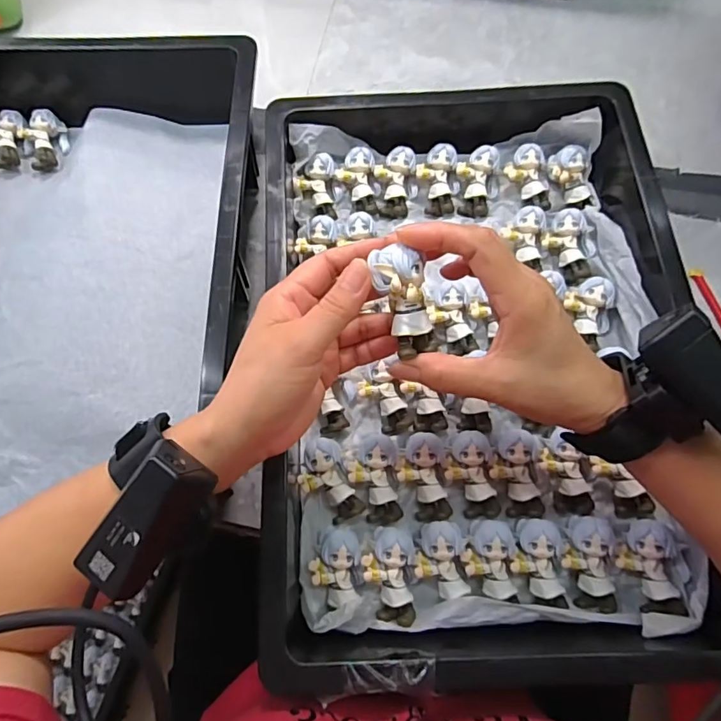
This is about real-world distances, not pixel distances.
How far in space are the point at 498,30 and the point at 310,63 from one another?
220 mm

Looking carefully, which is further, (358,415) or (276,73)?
(276,73)

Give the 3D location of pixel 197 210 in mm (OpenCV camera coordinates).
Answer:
(-163, -148, 483)

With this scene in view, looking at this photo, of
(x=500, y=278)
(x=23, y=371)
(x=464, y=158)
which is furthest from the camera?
(x=464, y=158)

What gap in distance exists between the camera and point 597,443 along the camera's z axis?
11.19 inches

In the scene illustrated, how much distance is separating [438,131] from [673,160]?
0.251 meters

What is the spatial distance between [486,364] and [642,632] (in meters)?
0.211

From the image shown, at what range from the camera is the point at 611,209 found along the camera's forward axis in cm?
45.9

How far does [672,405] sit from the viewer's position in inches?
9.92

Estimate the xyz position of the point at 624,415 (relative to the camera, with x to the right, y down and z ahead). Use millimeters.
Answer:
(136, 29, 267)

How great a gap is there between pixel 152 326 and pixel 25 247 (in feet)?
0.540

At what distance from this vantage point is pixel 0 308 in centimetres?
43.1

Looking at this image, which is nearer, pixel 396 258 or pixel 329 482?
pixel 396 258

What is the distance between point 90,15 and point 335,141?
0.421 m

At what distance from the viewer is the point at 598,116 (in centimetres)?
43.7

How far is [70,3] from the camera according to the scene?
2.002 ft

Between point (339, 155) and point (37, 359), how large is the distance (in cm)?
32.4

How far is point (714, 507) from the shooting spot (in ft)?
0.907

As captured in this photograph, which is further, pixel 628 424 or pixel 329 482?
pixel 329 482

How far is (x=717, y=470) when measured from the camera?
0.885ft

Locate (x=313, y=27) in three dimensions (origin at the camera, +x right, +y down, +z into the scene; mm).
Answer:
(-58, -392, 587)

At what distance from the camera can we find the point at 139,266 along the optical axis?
44.4cm

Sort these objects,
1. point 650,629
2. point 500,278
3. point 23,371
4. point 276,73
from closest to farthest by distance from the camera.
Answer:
point 500,278 < point 650,629 < point 23,371 < point 276,73
